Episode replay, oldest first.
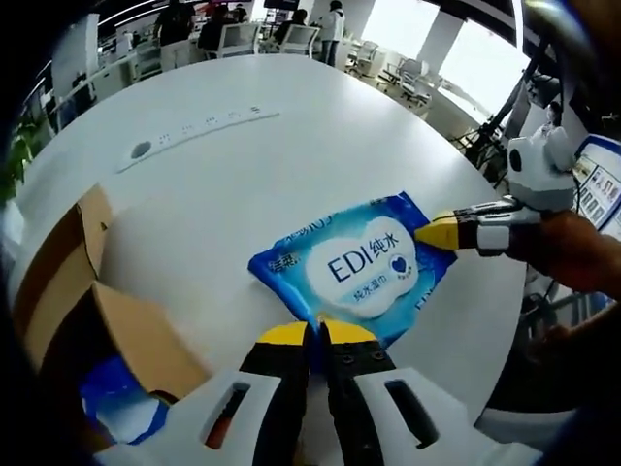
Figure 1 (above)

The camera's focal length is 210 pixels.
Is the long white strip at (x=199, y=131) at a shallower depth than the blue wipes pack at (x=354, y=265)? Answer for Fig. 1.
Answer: No
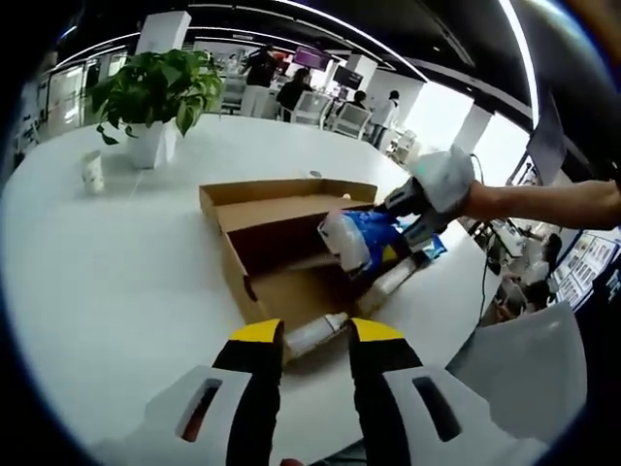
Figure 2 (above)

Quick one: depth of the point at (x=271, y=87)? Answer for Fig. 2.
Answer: 96.1 inches
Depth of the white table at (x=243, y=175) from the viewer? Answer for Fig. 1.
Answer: 9.0 inches
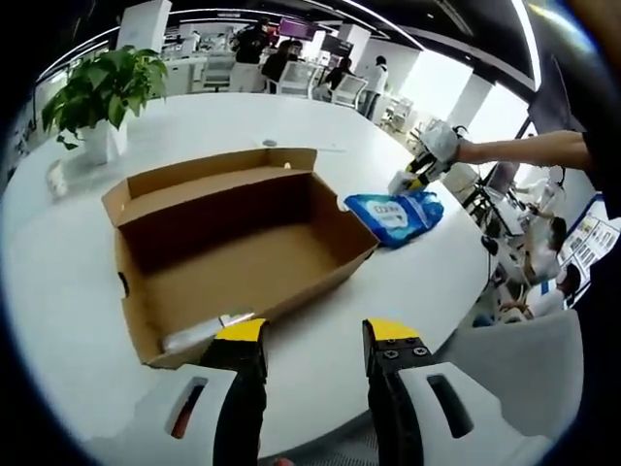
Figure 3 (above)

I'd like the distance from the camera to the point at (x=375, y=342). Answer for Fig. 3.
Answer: 3.3 inches
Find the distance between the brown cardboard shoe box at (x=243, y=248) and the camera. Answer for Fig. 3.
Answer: 11.3 inches
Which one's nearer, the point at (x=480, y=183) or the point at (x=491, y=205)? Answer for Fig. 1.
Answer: The point at (x=491, y=205)
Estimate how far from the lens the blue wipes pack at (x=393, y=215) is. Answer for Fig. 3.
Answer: 16.0 inches
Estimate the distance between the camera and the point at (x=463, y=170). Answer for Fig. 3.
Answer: 71.1 inches
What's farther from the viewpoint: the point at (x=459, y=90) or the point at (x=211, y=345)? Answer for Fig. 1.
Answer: The point at (x=459, y=90)
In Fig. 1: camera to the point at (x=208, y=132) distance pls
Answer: 10.2 inches
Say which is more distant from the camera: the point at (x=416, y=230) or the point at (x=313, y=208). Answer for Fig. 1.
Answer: The point at (x=313, y=208)
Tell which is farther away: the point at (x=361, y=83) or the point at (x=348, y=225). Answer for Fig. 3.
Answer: The point at (x=361, y=83)
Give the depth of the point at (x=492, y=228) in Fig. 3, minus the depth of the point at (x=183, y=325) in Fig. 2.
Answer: 48.8 inches
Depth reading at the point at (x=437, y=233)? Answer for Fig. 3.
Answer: 19.1 inches
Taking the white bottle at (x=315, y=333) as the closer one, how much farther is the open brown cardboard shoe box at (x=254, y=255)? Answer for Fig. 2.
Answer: 2.3 inches
